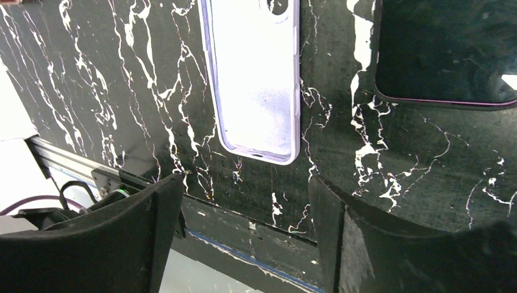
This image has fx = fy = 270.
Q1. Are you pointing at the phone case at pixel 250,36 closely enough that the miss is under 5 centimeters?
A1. yes

